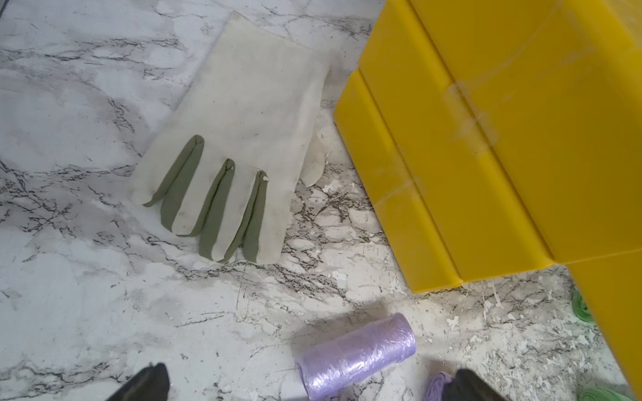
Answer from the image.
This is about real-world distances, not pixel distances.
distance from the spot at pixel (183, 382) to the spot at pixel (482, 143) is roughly 0.270 m
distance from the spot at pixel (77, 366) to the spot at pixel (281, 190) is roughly 0.209 m
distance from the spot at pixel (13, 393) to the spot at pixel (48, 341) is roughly 0.036 m
